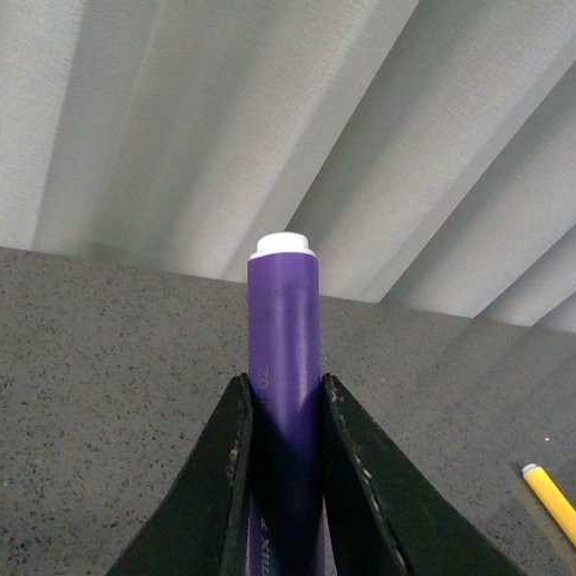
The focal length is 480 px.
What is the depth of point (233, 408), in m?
0.087
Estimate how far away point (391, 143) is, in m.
0.393
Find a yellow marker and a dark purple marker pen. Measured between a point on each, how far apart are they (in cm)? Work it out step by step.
Yellow marker: pixel (561, 509), depth ≈ 36.6 cm
Dark purple marker pen: pixel (282, 270), depth ≈ 9.3 cm
Offset in the image plane ≈ 29.6 cm
Depth offset = 36.6 − 9.3 = 27.3 cm
Straight-line distance = √(offset in the image plane² + depth offset²) = √(29.6² + 27.3²) = 40.3 cm
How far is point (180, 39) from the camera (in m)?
0.298
